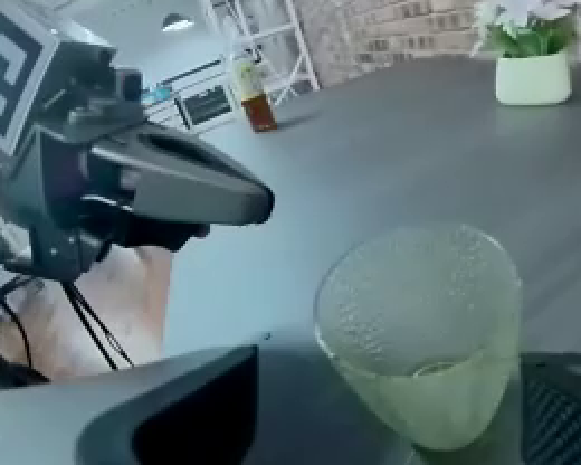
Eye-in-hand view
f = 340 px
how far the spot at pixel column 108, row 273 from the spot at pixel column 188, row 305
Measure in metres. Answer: 2.726 m
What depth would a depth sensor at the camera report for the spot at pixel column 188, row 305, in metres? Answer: 0.340 m
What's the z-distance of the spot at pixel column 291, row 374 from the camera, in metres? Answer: 0.227 m
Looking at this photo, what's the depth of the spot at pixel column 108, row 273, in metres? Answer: 2.692 m
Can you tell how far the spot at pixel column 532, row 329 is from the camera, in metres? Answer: 0.168 m
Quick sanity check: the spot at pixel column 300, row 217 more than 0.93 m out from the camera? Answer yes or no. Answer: no
